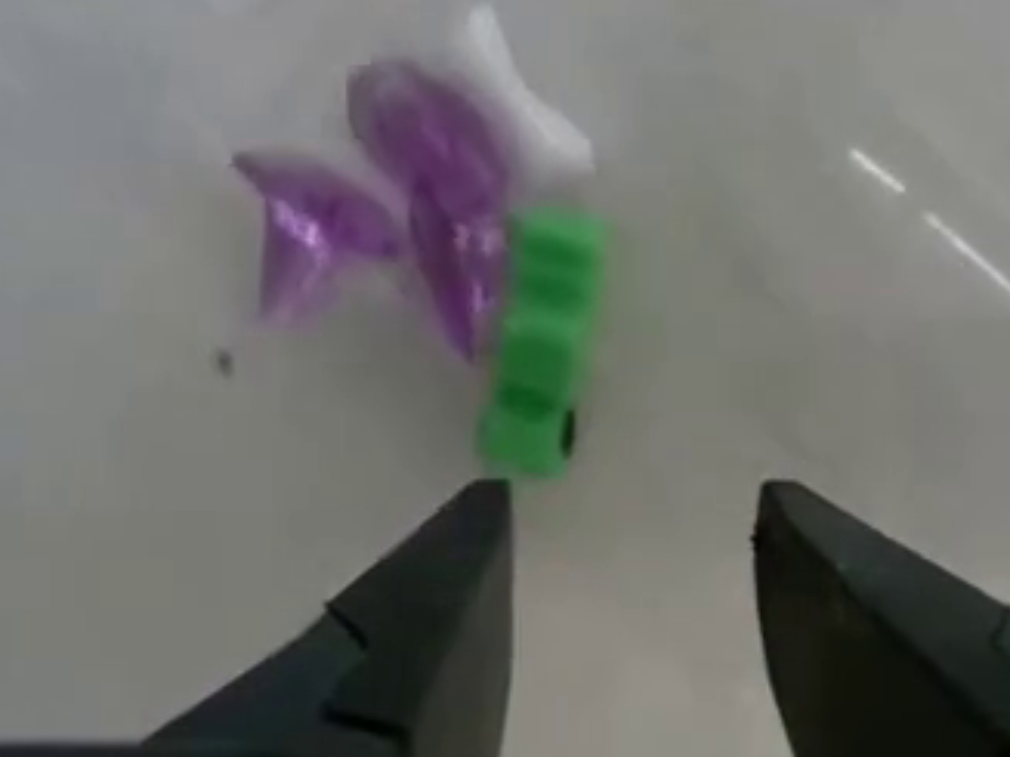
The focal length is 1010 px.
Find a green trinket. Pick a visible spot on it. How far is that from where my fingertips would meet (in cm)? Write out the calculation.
Where the fingertips would meet: at (660, 536), depth ≈ 10.9 cm
Green trinket: at (542, 350), depth ≈ 12.6 cm
Forward = object depth − fingertip depth = 12.6 − 10.9 = 1.7 cm
Right of the fingertips ≈ -1.3 cm
Down from the fingertips ≈ -2.0 cm
Straight-line distance = √(forward² + right² + down²) = √(1.7² + (-1.3)² + (-2.0)²) = 2.9 cm
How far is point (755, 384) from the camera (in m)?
0.14
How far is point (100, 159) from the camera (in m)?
0.14
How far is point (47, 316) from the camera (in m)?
0.14
